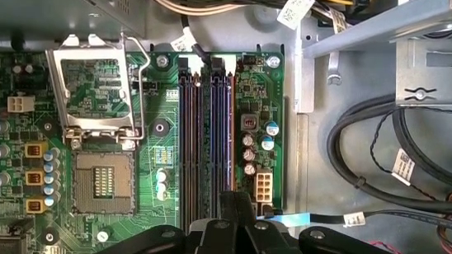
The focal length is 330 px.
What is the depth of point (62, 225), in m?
0.217
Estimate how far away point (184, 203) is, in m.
0.210
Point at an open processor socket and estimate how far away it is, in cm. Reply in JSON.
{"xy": [100, 184], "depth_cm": 21.5}
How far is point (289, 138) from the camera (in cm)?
22.3
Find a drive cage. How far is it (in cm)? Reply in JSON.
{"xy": [409, 24], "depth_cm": 9.6}
